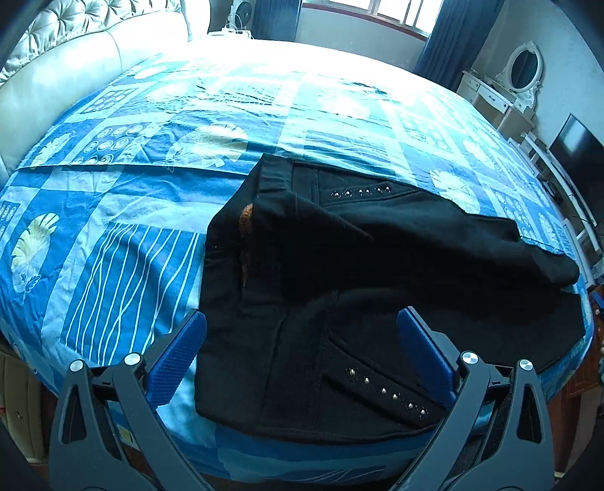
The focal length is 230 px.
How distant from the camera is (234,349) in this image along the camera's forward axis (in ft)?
0.468

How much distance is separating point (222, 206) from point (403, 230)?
0.601ft

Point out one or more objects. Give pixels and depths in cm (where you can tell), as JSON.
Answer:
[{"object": "padded cream headboard", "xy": [76, 64]}, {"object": "window", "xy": [381, 14]}, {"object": "white dressing table", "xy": [502, 98]}, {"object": "bedspread", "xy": [125, 234], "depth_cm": 19.3}]

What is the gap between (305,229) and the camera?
0.602 ft

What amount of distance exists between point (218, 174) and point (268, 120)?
0.161 metres

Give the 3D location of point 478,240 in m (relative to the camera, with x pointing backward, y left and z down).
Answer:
(-0.218, -0.210, -0.005)

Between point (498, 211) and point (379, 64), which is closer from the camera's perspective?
point (498, 211)

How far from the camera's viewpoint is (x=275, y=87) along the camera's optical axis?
461 millimetres

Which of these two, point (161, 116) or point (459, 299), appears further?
point (161, 116)

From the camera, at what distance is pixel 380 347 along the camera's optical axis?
156mm

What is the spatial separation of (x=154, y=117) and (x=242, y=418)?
48.6cm

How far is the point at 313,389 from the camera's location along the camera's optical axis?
135 mm

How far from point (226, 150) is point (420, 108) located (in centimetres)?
64.7

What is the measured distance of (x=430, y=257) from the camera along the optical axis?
190 mm

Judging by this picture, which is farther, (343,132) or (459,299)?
(343,132)

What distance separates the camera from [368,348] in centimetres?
15.4

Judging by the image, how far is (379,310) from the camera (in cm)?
17.1

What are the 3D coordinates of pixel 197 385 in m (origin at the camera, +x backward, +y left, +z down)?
(-0.124, 0.070, 0.095)
